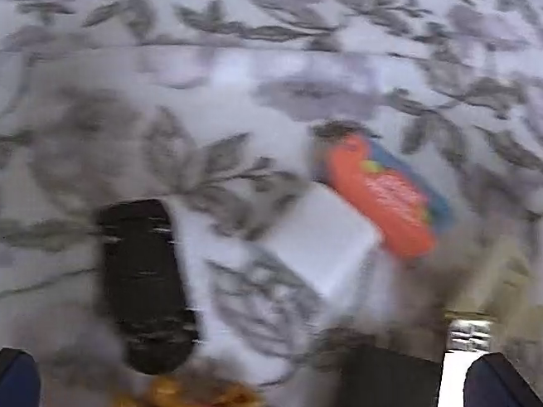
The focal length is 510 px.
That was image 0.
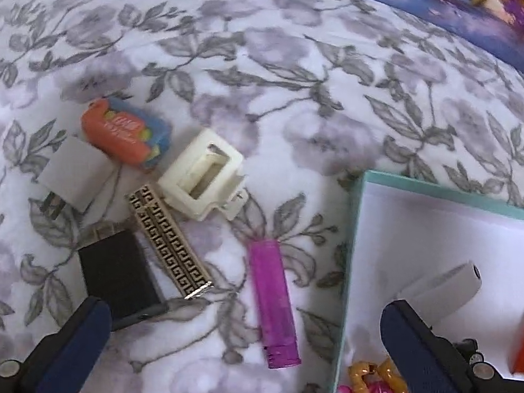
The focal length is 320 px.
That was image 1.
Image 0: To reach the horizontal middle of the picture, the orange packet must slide left.
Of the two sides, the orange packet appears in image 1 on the left.
